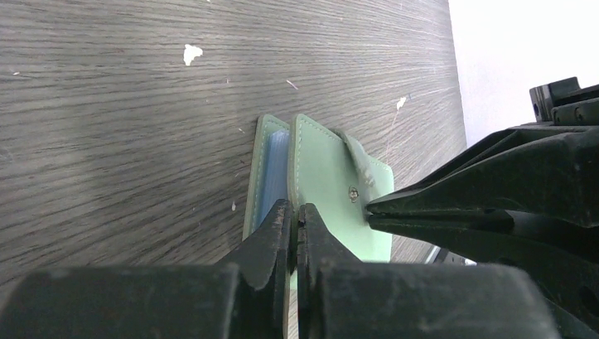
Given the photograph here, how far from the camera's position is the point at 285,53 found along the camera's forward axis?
0.187 meters

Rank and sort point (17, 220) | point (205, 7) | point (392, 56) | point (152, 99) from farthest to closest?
point (392, 56) → point (205, 7) → point (152, 99) → point (17, 220)

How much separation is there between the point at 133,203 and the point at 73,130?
1.11 inches

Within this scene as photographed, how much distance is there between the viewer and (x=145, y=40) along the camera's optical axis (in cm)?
12.2

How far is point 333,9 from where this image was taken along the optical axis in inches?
9.24

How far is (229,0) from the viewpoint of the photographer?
0.513ft

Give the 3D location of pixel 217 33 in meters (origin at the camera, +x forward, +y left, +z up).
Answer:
(0.149, 0.034, 0.057)

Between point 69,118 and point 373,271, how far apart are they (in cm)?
10.1

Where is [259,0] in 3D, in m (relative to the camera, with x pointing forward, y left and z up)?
(0.173, 0.019, 0.082)

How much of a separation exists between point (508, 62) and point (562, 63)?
67 mm

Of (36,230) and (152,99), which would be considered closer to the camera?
(36,230)

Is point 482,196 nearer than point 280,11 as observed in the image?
Yes

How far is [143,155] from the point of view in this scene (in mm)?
118

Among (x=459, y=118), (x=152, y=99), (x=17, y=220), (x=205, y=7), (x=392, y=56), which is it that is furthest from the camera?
(x=459, y=118)

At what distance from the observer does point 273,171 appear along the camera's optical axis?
0.163m

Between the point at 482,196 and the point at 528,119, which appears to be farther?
the point at 528,119

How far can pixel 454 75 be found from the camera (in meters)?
0.523

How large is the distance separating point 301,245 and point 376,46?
0.234 meters

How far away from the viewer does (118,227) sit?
110 mm

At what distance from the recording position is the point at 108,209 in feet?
0.354

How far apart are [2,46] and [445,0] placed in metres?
0.560

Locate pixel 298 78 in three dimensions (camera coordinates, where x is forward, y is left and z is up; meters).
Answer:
(0.196, 0.001, 0.050)

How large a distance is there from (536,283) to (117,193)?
0.446 feet
